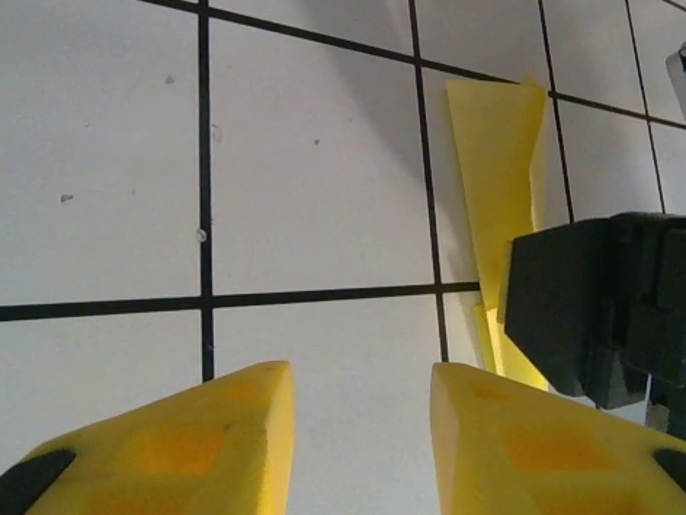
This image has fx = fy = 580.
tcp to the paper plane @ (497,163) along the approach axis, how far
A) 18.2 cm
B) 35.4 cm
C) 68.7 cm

A) 18.2 cm

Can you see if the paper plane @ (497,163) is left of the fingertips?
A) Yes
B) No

B) No

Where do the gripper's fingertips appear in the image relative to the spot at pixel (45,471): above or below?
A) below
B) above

B) above

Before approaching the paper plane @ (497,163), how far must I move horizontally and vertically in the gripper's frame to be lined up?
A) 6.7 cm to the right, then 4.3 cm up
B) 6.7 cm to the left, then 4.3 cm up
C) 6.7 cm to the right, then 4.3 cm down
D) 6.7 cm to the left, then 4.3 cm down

C) 6.7 cm to the right, then 4.3 cm down

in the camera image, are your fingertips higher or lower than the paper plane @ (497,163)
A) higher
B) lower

B) lower

